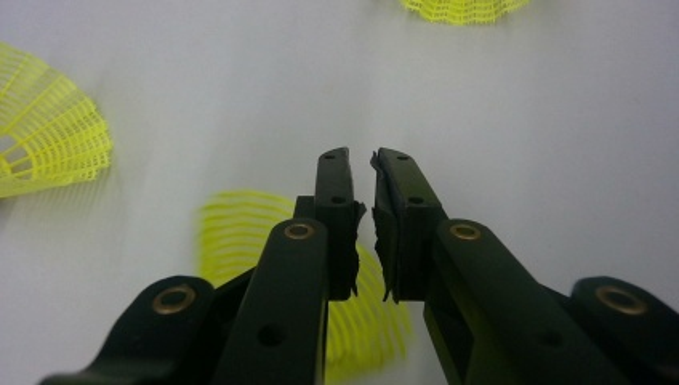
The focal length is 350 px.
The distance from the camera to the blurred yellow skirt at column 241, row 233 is fourteen centimetres.
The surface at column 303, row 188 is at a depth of fourteen centimetres.
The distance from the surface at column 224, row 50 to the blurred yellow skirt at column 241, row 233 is nine centimetres.
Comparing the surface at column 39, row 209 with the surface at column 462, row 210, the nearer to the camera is the surface at column 462, row 210.
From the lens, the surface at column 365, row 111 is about fifteen centimetres away.
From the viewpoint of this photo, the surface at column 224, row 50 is sixteen centimetres away.
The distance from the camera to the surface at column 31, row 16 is eighteen centimetres.
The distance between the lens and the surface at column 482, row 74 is fourteen centimetres.
